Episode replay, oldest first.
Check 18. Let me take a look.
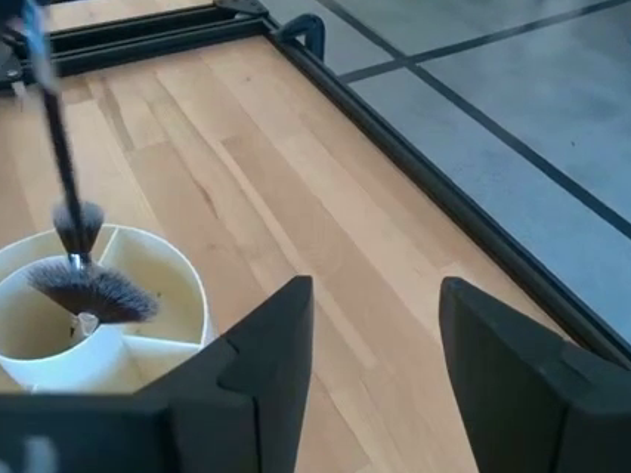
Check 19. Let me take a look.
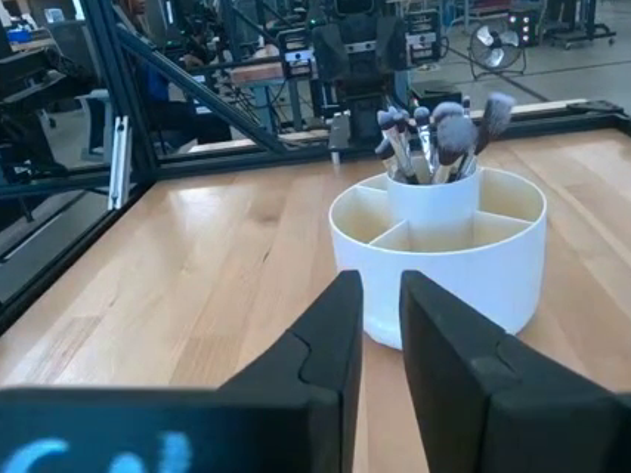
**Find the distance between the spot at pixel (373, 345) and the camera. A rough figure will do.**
347 mm

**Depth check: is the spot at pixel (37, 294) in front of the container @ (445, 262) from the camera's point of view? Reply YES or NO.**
NO

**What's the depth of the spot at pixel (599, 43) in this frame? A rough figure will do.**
3984 mm

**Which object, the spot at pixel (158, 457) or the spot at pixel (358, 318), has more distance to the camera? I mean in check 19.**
the spot at pixel (358, 318)

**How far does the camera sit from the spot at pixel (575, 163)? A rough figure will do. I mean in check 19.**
584 mm

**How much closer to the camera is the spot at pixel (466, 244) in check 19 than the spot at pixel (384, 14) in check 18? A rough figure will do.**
2312 mm

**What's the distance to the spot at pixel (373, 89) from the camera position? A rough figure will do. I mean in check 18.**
2150 mm

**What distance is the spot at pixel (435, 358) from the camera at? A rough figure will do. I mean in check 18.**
371 mm

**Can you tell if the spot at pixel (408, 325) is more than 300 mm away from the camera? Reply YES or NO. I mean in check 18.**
YES

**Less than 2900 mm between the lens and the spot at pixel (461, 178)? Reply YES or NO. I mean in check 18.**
YES

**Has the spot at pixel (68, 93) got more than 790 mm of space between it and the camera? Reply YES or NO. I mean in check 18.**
NO

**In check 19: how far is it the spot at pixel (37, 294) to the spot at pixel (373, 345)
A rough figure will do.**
383 mm

